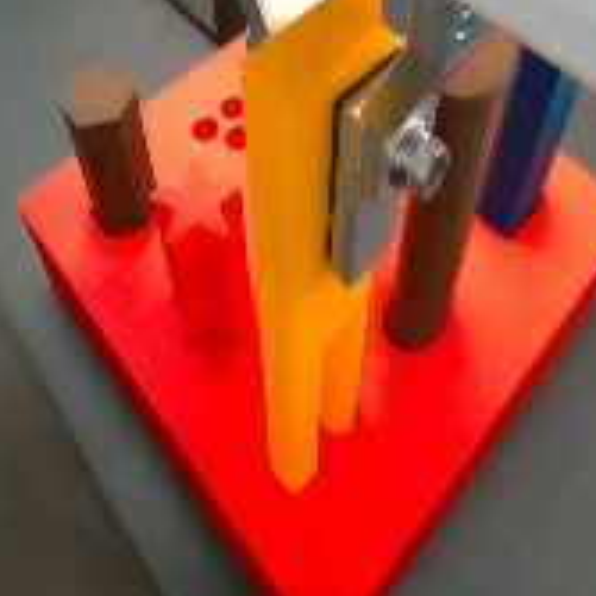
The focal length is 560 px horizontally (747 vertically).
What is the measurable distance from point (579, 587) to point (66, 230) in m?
0.276

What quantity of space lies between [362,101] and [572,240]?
21.6cm

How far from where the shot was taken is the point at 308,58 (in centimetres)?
11.8

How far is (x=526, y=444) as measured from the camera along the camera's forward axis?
0.914 feet

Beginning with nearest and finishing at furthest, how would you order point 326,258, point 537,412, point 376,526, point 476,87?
1. point 326,258
2. point 476,87
3. point 376,526
4. point 537,412

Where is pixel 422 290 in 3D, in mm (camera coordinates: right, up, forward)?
(53, 2, 238)

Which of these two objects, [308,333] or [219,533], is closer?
[308,333]

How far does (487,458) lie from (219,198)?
0.163 metres

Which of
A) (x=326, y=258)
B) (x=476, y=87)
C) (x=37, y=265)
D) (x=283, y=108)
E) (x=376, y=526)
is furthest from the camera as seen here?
(x=37, y=265)

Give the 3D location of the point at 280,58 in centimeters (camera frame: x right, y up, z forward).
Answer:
(-0.4, 3.7, 11.8)

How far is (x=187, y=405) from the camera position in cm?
23.6

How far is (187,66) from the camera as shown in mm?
426

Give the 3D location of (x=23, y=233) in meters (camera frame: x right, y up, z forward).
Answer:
(-0.172, 0.030, 0.349)

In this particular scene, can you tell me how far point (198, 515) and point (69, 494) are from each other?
0.058m

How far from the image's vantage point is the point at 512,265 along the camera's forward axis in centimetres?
28.1

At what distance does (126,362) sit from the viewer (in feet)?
0.813

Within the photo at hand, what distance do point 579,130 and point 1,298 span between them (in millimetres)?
383

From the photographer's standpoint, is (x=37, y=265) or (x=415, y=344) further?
(x=37, y=265)

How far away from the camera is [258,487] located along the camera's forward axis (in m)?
0.221

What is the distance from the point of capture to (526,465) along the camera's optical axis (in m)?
0.273

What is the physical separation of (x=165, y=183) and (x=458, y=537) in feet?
0.650

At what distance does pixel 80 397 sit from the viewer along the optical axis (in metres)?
0.293

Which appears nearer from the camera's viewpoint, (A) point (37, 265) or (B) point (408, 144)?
(B) point (408, 144)
